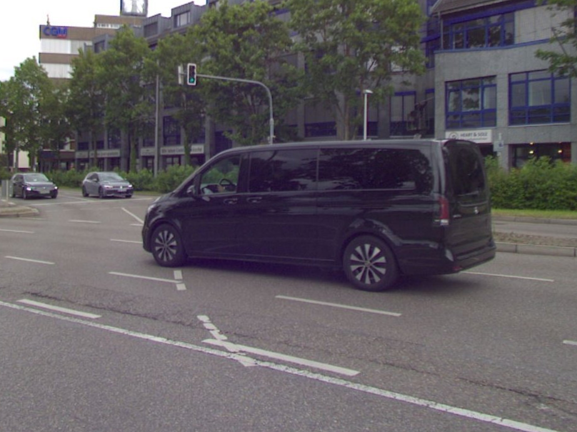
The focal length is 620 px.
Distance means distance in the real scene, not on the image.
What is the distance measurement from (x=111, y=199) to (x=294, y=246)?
86.0ft

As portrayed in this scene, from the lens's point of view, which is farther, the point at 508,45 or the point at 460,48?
the point at 460,48

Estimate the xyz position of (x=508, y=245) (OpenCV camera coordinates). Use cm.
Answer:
(224, 28, 687)

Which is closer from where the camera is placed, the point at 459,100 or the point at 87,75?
the point at 459,100

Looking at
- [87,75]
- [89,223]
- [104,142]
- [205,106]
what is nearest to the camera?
[89,223]

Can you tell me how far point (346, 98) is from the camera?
3845 centimetres

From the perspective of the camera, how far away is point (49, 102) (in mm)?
63586

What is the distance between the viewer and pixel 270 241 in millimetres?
8445

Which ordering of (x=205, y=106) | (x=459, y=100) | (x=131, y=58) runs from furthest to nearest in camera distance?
(x=131, y=58) > (x=205, y=106) > (x=459, y=100)

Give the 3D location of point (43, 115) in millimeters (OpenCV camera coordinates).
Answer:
(-31098, -12378, 75317)

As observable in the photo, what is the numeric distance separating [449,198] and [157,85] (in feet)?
154

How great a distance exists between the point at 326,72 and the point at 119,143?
1328 inches

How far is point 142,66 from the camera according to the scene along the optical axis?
50.0 meters

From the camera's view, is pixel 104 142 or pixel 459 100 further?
pixel 104 142

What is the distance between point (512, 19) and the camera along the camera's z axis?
34929 millimetres

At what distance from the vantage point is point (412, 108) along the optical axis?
4327 cm

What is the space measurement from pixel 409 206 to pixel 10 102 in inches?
3014

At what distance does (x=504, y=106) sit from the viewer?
35.0 m

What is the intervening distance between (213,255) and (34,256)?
4227 mm

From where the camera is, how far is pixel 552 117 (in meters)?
33.4

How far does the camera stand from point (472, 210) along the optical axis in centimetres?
706

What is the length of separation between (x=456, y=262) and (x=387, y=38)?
28757 millimetres

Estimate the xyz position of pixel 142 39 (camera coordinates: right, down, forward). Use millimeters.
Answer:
(-12926, -15183, 53211)
